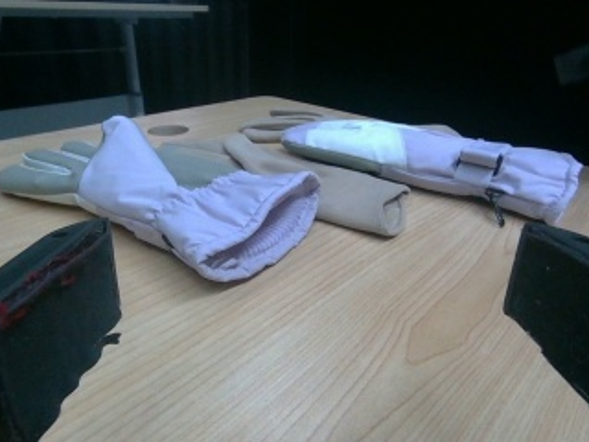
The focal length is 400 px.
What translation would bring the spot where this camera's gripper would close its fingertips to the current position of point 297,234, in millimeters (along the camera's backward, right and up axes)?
(-143, -2, -1)

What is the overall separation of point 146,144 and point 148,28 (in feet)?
4.64

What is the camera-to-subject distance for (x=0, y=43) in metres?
1.25

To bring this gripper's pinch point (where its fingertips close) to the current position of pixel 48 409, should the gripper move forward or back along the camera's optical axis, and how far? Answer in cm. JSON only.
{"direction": "back", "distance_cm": 5.0}

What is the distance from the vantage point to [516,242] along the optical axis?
277 mm

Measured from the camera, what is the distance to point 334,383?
0.16m

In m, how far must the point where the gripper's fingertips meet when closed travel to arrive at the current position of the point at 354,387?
0.08

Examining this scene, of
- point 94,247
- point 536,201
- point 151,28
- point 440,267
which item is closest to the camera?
point 94,247

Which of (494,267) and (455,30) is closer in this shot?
(494,267)

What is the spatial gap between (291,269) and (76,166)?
193 mm

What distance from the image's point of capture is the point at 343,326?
19.3 centimetres

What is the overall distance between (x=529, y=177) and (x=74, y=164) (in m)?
0.34

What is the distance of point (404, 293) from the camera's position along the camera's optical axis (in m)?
0.22

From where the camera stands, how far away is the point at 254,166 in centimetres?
33.6

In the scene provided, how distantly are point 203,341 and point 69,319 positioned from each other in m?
0.12

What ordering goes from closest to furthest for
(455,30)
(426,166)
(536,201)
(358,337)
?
(358,337) → (536,201) → (426,166) → (455,30)

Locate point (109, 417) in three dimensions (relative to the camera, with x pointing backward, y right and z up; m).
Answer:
(-0.143, -0.068, -0.073)

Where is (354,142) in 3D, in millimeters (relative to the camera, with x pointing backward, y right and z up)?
(-353, 52, 68)

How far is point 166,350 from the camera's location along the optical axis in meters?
0.17

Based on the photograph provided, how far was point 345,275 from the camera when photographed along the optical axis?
9.12 inches

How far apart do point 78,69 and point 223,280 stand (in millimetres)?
1515

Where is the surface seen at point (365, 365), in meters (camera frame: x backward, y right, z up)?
(-0.173, 0.030, -0.062)

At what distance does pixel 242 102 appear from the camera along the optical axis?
2.122 feet

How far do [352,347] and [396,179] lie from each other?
198 mm

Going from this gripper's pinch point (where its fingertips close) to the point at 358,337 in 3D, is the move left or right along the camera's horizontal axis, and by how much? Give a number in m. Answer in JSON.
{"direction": "right", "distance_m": 0.026}

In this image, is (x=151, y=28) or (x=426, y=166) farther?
(x=151, y=28)

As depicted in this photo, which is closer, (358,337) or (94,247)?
(94,247)
